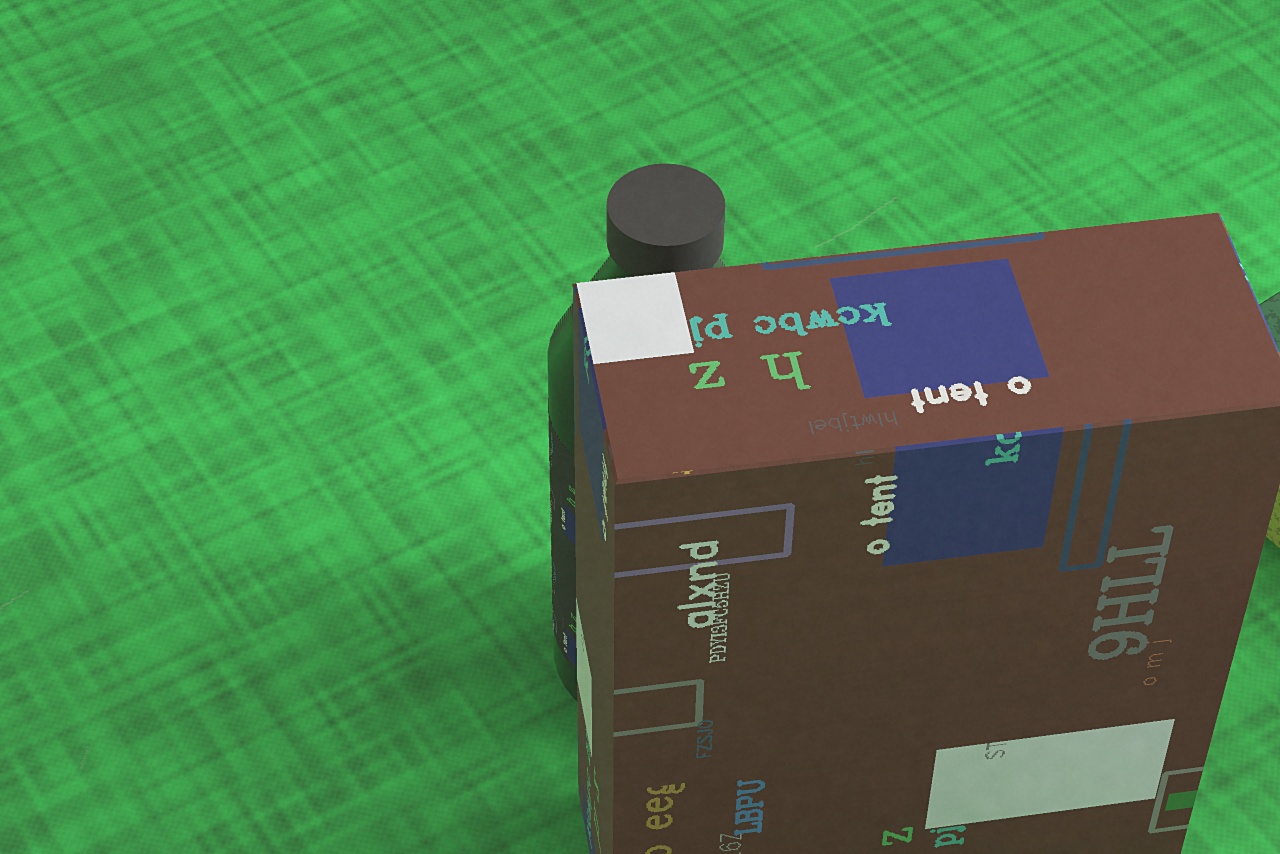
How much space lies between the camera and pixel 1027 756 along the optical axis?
73.9 cm

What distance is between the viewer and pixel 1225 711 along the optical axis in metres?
0.850

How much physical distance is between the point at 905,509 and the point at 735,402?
0.152 ft

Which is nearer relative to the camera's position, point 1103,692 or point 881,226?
point 1103,692

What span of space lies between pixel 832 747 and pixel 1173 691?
8.8 centimetres

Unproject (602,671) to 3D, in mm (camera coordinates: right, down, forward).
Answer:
(-9, 60, 712)

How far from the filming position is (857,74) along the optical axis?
1.038 m

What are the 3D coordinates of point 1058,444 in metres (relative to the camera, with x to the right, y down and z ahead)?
(0.094, 0.004, 0.647)

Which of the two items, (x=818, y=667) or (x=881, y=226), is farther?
(x=881, y=226)

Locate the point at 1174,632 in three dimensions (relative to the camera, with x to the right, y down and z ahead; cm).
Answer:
(13.1, 5.1, 70.9)

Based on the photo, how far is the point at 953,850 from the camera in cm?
76.6

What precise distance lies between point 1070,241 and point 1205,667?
11.8 cm

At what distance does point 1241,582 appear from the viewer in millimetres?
698

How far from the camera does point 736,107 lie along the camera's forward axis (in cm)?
102.5

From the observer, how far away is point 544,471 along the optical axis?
0.910m

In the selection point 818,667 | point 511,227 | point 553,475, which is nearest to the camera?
point 818,667

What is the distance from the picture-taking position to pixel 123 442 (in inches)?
36.08

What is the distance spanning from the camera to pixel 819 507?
2.132 feet

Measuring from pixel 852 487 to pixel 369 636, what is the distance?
0.849ft

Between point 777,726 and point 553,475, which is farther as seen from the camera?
point 553,475

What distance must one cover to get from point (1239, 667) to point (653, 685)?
246mm

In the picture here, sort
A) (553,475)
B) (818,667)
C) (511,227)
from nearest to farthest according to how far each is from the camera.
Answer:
(818,667)
(553,475)
(511,227)

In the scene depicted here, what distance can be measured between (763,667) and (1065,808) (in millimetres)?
115
